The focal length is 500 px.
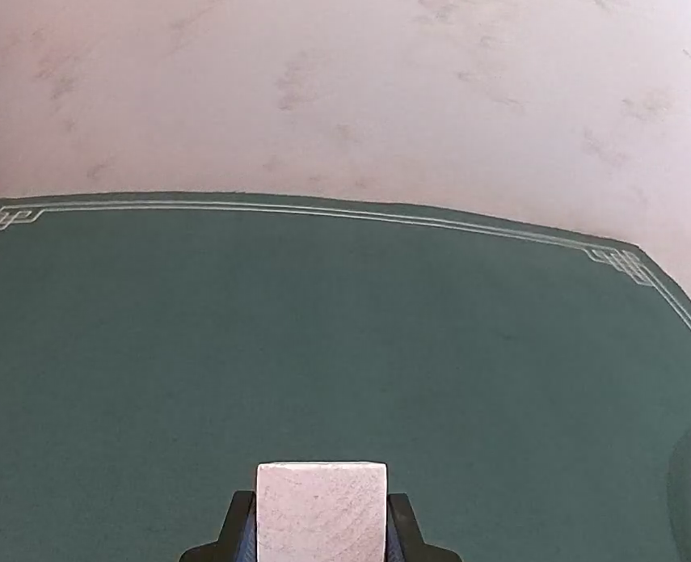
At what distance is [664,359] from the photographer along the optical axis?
343mm

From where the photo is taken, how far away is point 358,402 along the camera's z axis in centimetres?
25.9

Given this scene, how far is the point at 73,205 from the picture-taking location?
0.431m

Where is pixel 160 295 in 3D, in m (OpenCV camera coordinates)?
(-0.124, 0.007, 0.319)

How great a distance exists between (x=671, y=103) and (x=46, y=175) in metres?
0.715

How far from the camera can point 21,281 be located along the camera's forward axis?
1.040ft

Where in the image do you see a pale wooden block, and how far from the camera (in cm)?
(321,549), 9.8 cm

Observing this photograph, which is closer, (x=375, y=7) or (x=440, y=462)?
(x=440, y=462)

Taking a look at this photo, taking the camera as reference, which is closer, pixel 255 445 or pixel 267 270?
pixel 255 445

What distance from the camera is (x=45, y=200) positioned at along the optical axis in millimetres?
439

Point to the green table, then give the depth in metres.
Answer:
(74, 395), 0.234 metres

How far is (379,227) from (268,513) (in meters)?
0.362

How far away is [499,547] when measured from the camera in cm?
19.1

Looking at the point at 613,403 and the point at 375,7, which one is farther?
the point at 375,7

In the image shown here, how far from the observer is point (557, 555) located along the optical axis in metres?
0.188

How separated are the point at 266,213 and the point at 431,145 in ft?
0.609

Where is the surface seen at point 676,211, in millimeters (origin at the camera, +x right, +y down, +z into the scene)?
(412, -107, 525)

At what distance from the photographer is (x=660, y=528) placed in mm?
204

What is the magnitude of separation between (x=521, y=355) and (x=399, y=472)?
0.139 metres
